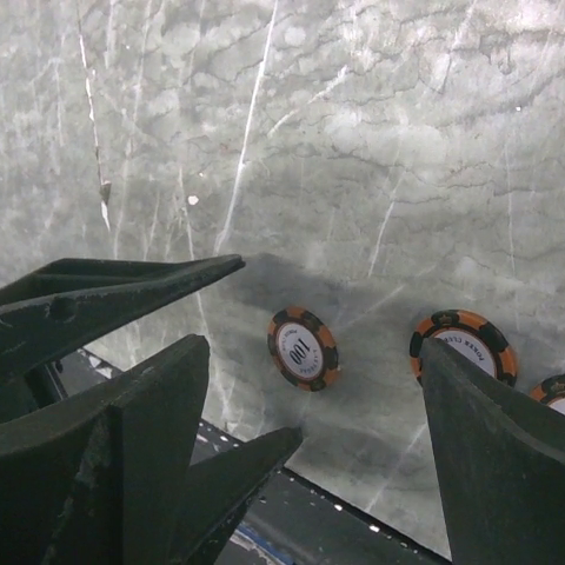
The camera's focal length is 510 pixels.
lateral offset of the chip at (299, 338) from the gripper fingers?
=> Left by 1 cm
What advance is still needed to bring the fingertips level with the chip at (299, 338)?
=> Around 5 cm
